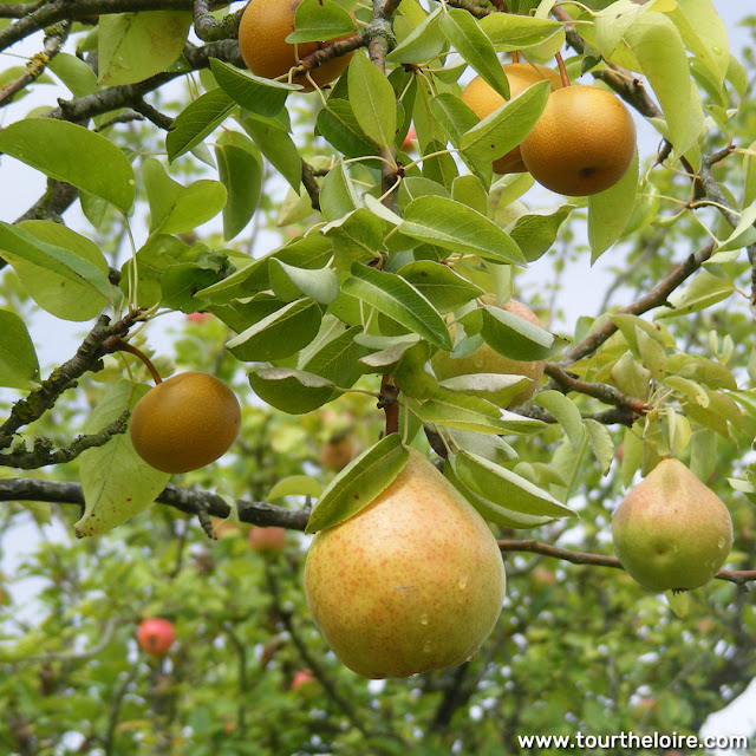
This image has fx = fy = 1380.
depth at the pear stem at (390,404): 563mm
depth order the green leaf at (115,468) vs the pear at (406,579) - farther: the green leaf
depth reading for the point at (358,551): 548mm
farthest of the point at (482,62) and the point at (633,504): the point at (633,504)
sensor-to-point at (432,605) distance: 537mm
